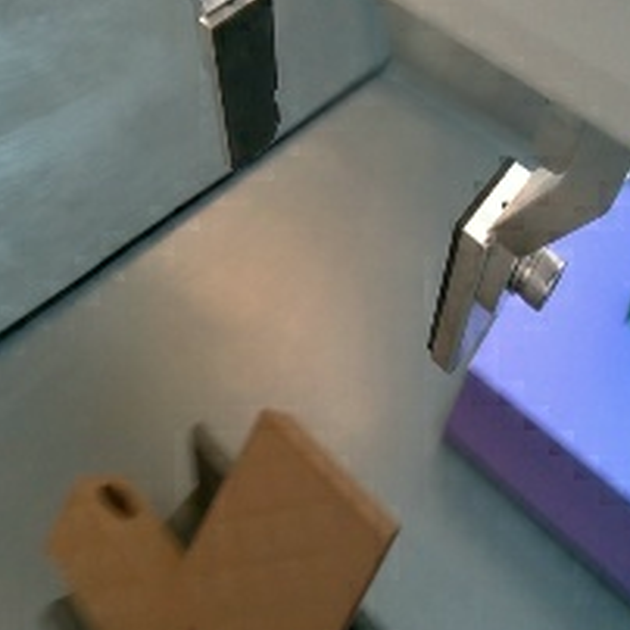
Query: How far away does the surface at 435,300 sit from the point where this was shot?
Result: 36.8 centimeters
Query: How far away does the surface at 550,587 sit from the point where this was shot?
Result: 26.2 centimeters
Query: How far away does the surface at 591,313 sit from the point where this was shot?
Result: 30.2 centimeters
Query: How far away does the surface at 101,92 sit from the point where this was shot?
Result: 34.8 centimeters
